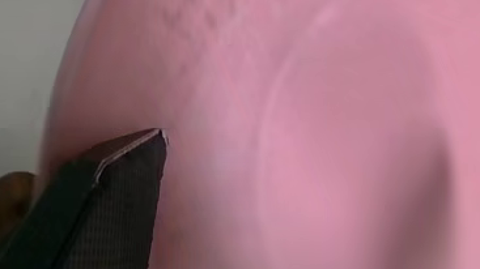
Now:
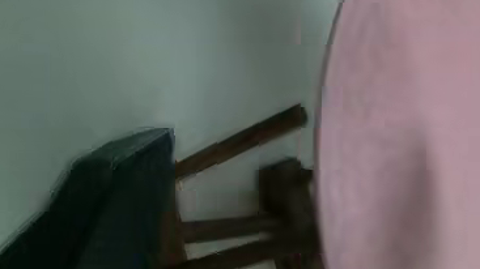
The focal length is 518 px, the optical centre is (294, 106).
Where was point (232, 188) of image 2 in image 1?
hidden
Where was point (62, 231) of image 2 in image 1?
on the gripper
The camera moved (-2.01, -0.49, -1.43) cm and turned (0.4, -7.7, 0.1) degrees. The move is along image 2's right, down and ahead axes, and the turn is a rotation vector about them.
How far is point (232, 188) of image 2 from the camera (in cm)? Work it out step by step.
Match in image 1: hidden, so can't triangulate
Depth ≈ 26.0 cm
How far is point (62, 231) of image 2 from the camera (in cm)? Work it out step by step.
Match in image 1: it moves with the camera, so can't triangulate
Depth ≈ 6.4 cm
